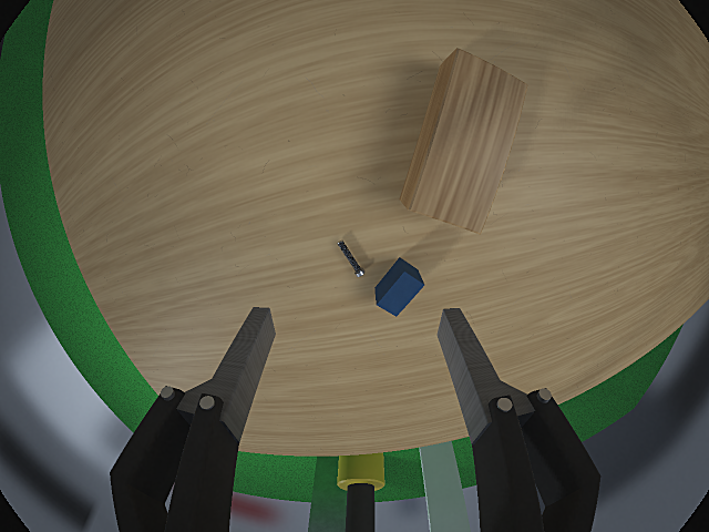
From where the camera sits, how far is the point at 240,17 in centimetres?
11.8

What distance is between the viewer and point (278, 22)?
12.3 centimetres

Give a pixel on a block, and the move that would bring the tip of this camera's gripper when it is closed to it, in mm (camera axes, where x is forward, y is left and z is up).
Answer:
(398, 287), offset (74, -30, 9)

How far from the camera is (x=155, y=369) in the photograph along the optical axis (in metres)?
0.28

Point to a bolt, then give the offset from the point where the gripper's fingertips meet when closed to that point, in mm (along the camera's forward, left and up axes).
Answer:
(351, 259), offset (88, 3, 28)

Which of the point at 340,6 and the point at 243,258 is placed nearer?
the point at 340,6

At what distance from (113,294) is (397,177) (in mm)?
346

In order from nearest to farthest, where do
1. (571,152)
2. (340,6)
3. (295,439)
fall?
(340,6) < (571,152) < (295,439)

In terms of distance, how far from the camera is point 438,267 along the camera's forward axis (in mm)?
200

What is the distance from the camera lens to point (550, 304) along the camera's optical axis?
0.21m

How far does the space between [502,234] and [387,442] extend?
31.8 centimetres

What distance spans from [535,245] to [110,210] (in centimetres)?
41.2

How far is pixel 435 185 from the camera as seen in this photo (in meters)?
0.14

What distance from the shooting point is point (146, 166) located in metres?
0.17

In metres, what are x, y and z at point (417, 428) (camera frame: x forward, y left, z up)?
(0.298, -0.084, -0.219)

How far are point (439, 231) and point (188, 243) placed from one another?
208 mm

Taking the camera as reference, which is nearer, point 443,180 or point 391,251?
point 443,180

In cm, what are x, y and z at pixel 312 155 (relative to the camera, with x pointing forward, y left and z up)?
(16.7, 2.9, 7.6)

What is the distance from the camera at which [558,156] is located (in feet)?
0.51
